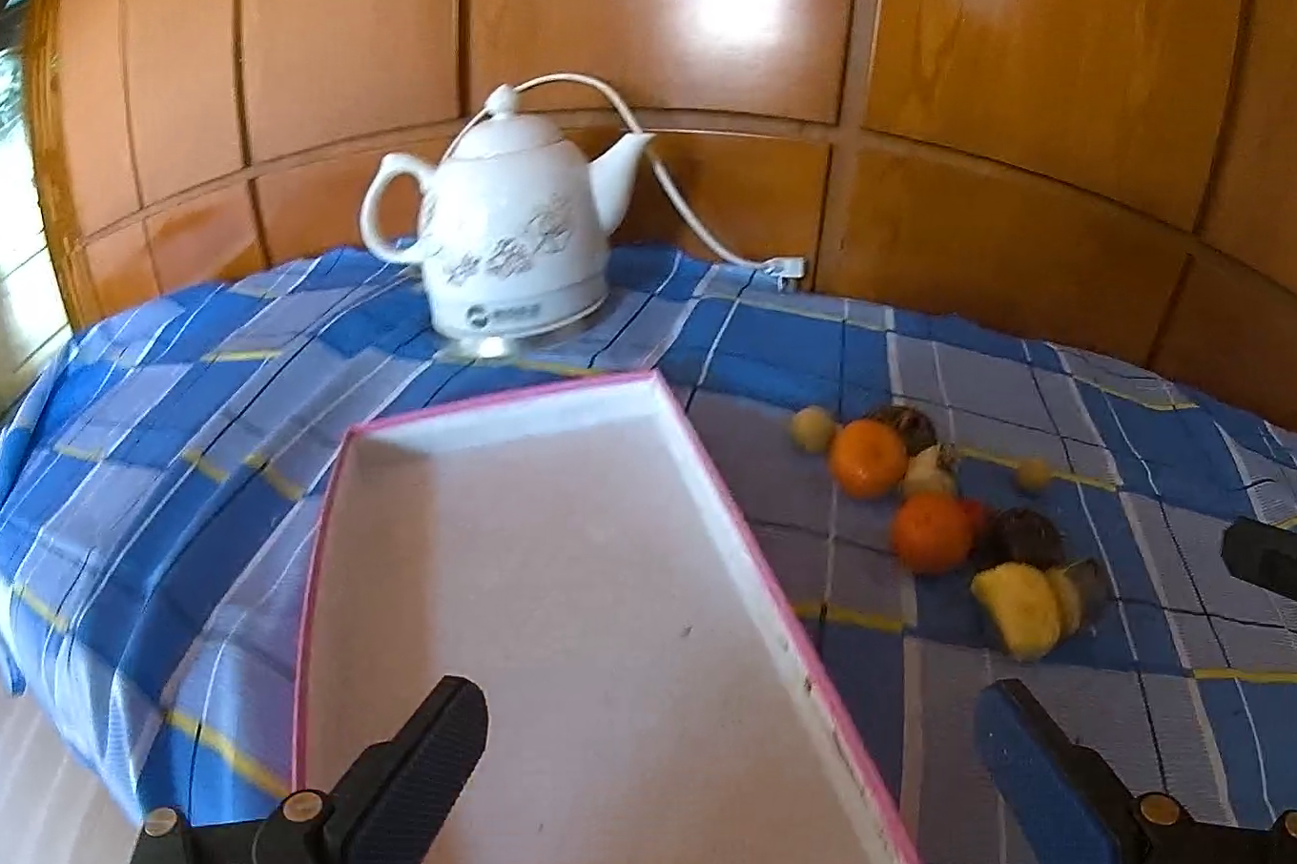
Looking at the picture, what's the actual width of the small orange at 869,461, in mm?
42
